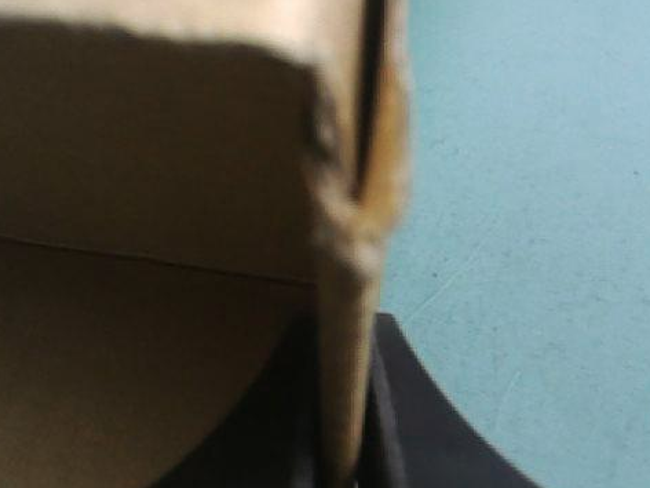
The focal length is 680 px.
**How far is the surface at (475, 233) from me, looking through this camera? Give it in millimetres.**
296 mm

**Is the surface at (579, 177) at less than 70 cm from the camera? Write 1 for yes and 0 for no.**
1

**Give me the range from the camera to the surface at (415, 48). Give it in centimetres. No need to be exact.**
36 cm

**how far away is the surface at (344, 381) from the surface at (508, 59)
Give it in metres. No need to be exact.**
0.30 m

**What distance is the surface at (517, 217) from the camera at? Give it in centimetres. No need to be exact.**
30 cm

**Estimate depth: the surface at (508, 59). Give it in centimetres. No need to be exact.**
36 cm

